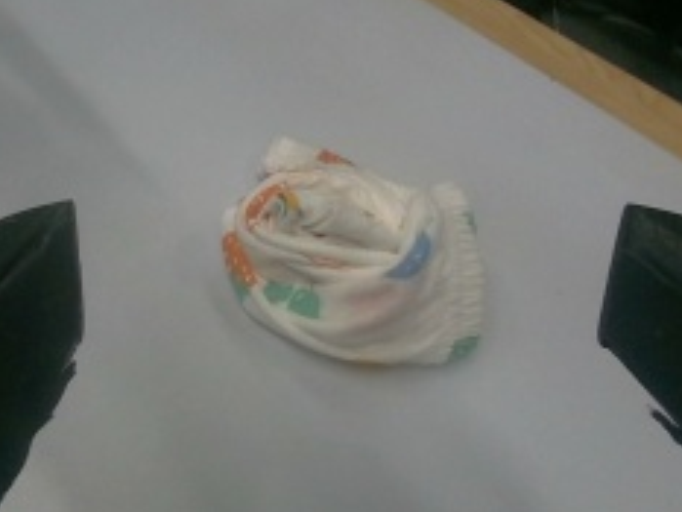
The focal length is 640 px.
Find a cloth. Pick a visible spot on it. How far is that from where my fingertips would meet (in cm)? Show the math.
Where the fingertips would meet: pixel (327, 238), depth ≈ 11.2 cm
Cloth: pixel (349, 247), depth ≈ 23.5 cm
Forward = object depth - fingertip depth = 23.5 - 11.2 = 12.3 cm
Right of the fingertips ≈ 1.8 cm
Down from the fingertips ≈ 1.1 cm
Straight-line distance = √(forward² + right² + down²) = √(12.3² + 1.8² + 1.1²) = 12.5 cm
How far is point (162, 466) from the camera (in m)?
0.21
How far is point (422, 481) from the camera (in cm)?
21.8
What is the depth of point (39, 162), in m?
0.30
